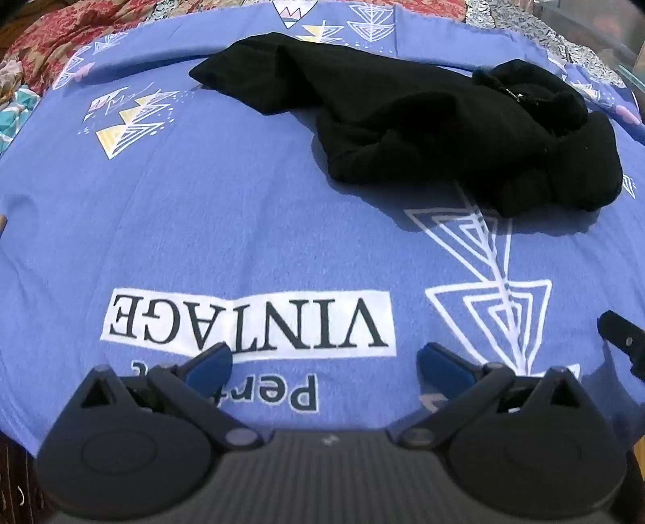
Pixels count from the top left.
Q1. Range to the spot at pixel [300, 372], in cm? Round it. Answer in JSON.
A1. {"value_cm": 14}

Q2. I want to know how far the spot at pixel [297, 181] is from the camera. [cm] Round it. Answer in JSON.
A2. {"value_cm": 20}

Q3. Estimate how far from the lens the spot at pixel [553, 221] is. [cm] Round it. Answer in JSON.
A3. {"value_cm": 19}

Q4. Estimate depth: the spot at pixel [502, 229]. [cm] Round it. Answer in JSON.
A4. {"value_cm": 19}

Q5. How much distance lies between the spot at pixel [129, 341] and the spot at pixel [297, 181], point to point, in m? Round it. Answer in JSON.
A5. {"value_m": 0.15}

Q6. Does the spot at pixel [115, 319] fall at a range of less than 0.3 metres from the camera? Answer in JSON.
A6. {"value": true}

